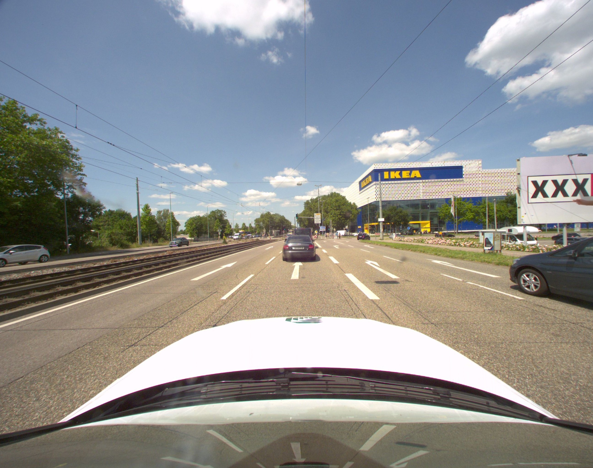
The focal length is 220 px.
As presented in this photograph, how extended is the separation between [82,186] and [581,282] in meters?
36.8

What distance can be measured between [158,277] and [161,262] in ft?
19.9

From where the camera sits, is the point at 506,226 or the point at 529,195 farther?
the point at 506,226

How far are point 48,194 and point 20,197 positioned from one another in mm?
3767

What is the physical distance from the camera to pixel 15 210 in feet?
67.8

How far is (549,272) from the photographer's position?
191 inches

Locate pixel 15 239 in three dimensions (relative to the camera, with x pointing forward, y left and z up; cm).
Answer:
(2040, 2623, -62)

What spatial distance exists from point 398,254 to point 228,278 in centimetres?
1156

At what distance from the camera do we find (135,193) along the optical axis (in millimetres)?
39294

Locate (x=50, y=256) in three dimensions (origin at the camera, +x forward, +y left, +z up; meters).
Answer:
(17.33, 19.54, -1.84)

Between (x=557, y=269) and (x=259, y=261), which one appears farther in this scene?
(x=259, y=261)

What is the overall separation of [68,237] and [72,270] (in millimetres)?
20698

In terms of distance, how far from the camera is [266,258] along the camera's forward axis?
13.7 metres

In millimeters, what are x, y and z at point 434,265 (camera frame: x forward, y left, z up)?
(9740, -5855, -1434)

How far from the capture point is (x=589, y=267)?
4.16 meters

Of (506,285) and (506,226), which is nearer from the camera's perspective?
(506,285)

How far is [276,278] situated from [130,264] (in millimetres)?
12448

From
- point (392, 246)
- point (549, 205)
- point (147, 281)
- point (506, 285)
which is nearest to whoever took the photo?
point (506, 285)

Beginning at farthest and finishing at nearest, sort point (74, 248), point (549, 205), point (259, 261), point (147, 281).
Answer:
point (74, 248) > point (549, 205) > point (259, 261) > point (147, 281)

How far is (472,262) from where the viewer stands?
10.5 meters

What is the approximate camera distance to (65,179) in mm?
24403

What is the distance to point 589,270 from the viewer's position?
416 centimetres

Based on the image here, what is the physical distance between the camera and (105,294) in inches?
232
